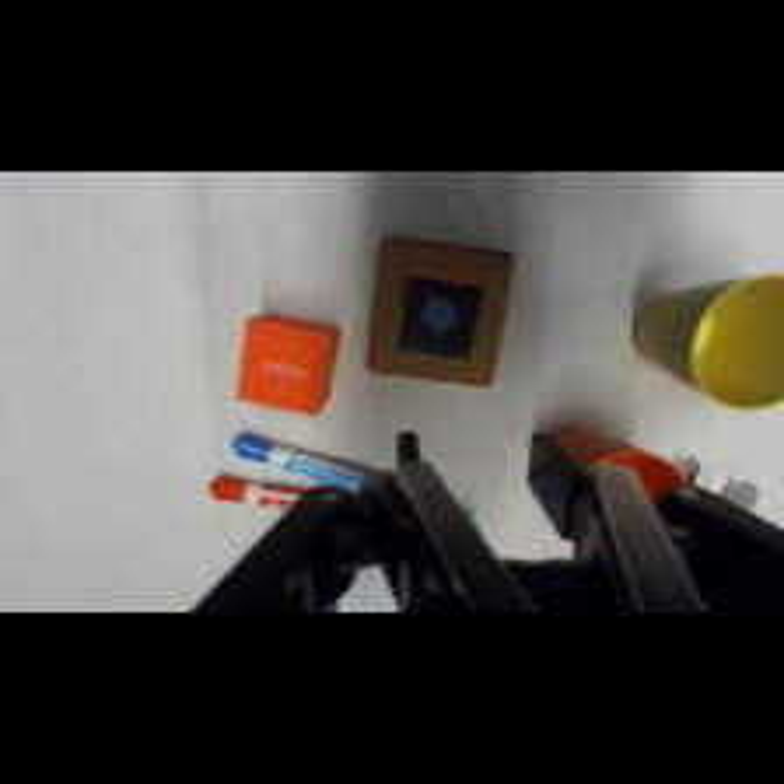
gripper aperture needed for the orange cube near x=288, y=362? Reply in plain English. Somewhere near 5.7 cm.
which one closer to camera, the red marker near x=253, y=491 or the block near x=442, y=313? Reply in plain English. It's the block.
Which is the closer of the two, the orange cube near x=288, y=362 or the blue marker near x=299, y=460? Reply in plain English. The orange cube is the nearer one.
